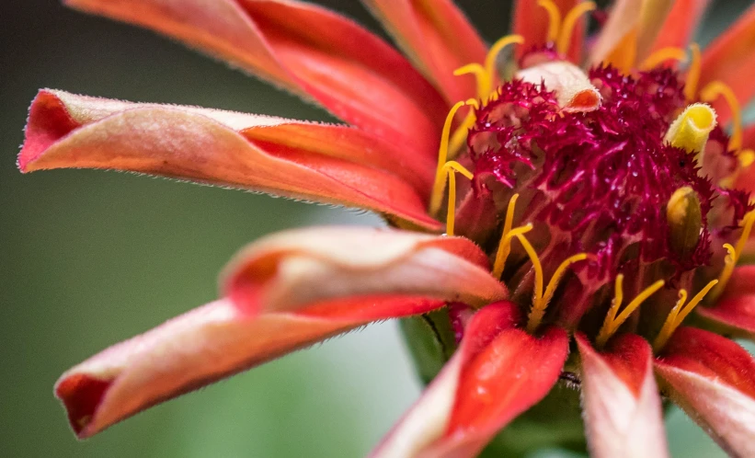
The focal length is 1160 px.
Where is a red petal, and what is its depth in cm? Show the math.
Location: (228, 153)
Edge pixels: (29, 123), (430, 178)
Apparent span = sqrt((430 - 29)^2 + (178 - 123)^2) = 405 px
Physical span: about 1.9 cm
Distance = focal length * physical span / apparent span = 1160 * 1.9 / 405 = 5.4 cm
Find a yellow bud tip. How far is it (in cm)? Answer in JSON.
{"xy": [692, 128], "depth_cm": 5.7}
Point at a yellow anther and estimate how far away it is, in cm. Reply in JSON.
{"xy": [442, 159], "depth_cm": 6.0}
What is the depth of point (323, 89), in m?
0.062
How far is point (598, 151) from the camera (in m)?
0.057
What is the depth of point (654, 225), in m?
0.056
